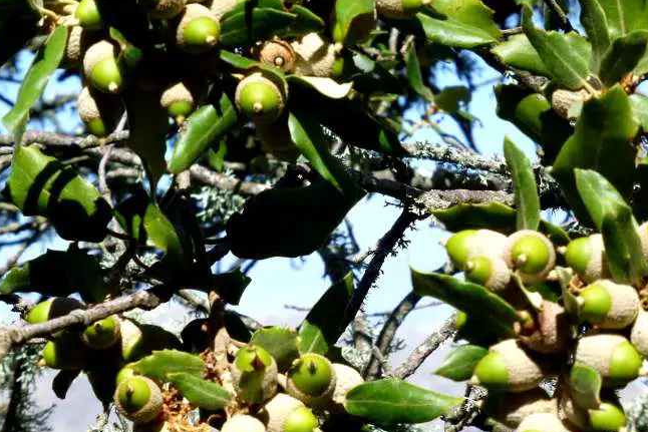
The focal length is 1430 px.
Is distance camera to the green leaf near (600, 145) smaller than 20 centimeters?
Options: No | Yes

No

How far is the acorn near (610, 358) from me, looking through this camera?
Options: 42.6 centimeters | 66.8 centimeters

42.6 centimeters

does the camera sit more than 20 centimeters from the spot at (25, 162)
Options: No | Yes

Yes

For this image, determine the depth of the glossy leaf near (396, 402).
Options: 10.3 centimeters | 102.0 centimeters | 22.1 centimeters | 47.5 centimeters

47.5 centimeters

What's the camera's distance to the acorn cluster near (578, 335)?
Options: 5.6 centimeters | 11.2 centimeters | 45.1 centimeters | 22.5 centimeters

45.1 centimeters

